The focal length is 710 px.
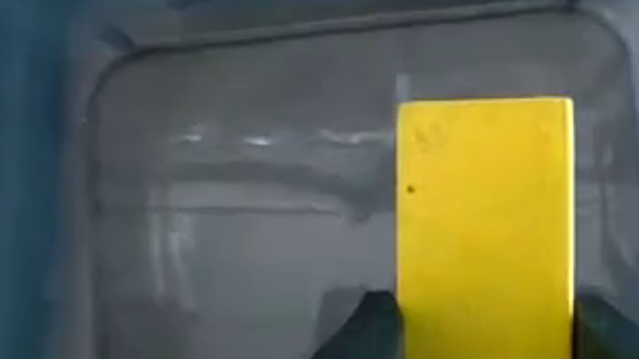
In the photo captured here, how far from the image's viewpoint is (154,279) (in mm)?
236

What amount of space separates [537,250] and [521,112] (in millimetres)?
19

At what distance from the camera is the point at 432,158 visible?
0.100 m

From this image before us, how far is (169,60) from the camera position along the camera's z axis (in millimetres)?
246

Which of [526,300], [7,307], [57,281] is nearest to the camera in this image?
[526,300]

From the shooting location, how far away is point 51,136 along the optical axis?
0.791 ft

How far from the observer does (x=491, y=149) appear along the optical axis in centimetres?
9.8

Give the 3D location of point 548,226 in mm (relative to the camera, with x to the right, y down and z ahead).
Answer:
(32, 7, 95)

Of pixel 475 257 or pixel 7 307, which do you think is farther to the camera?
pixel 7 307

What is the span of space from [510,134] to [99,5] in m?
0.174

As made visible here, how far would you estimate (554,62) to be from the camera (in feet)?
0.719

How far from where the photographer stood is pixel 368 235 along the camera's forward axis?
0.735 ft

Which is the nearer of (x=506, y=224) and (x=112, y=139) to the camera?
(x=506, y=224)

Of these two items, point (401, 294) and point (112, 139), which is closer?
point (401, 294)

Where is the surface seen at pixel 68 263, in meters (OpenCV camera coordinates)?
(-0.080, 0.028, 0.241)

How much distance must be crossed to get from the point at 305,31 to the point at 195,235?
7.5 centimetres

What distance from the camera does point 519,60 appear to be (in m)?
0.222

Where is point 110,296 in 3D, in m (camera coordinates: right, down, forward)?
(-0.066, 0.038, 0.238)

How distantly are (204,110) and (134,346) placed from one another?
7.9 cm

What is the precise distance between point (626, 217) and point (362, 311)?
0.140m

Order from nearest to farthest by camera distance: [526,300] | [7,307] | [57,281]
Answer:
[526,300] → [7,307] → [57,281]

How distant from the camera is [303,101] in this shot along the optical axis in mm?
235

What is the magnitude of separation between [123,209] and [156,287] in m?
0.028
